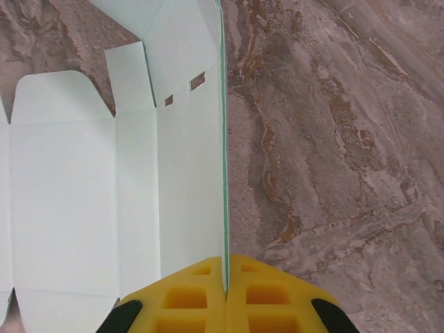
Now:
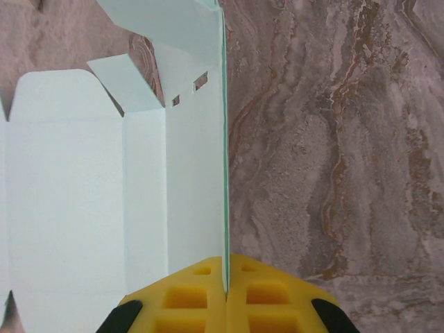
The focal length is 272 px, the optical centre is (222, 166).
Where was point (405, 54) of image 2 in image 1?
[298, 13]
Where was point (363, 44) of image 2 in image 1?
[257, 15]
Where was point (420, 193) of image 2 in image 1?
[349, 135]
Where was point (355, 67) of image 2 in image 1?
[255, 39]
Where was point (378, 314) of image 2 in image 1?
[343, 257]
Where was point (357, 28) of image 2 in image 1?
[246, 2]
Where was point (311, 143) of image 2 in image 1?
[234, 121]
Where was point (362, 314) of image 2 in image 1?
[328, 262]
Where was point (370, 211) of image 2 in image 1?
[308, 166]
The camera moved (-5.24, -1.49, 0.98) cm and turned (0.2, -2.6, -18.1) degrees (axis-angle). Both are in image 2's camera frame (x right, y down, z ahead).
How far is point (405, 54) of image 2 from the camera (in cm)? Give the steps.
Match in image 1: (298, 13)
Lens distortion: small
With the camera's turn undone = (298, 13) rotated by (-0.2, 2.6, 18.1) degrees = (356, 45)
Parallax in x = 356 - 405 = -49 px
Pixels from centre = 356 - 222 = 134 px
Depth = (focal length × move right - pixels from centre × move ahead) / parallax = (272 × (-5.24) - 134 × 0.98) / (-49) = (-1425.28 - 131.32) / (-49) = -1556.6 / (-49) = 31.8 cm
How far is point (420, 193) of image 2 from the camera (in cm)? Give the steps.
Match in image 1: (349, 135)
Lens distortion: small
With the camera's turn undone = (349, 135) rotated by (-0.2, 2.6, 18.1) degrees = (367, 179)
Parallax in x = 367 - 420 = -53 px
Pixels from centre = 367 - 222 = 145 px
Depth = (focal length × move right - pixels from centre × move ahead) / parallax = (272 × (-5.24) - 145 × 0.98) / (-53) = (-1425.28 - 142.1) / (-53) = -1567.38 / (-53) = 29.6 cm
